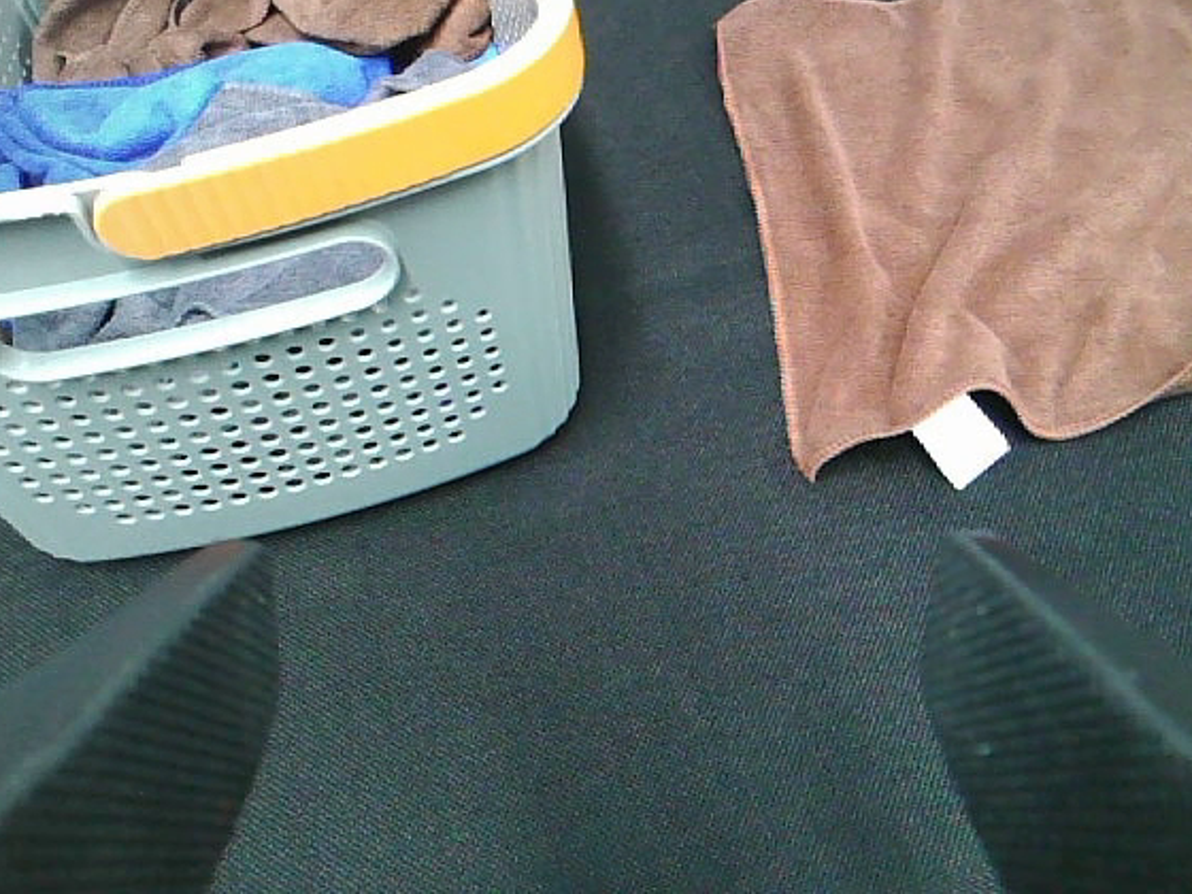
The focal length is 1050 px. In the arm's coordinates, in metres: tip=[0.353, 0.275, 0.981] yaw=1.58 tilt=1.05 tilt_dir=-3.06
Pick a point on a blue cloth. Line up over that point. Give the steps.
Blue cloth: at (111, 116)
Where the gripper would land: below the image
Gap right in the image ≈ -0.239 m
Gap up in the image ≈ 0.329 m
Image right, in the arm's axes = (cos(yaw), sin(yaw)) = (cos(1.58), sin(1.58)) = (-0.009, 1.000)
Image up, in the arm's axes = (-sin(yaw), cos(yaw)) = (-1.000, -0.009)
Move = gap right × image right + gap up × image up = -0.239 × (-0.009, 1.000) + 0.329 × (-1.000, -0.009) = (-0.327, -0.242) m
New position = tip + move = (0.353, 0.275) + (-0.327, -0.242) = (0.026, 0.033) m
Distance to move = √((-0.327)² + (-0.242)²) = 0.407 m
Already lined up (within 0.02 m)? 0.407 ≥ 0.02, so no
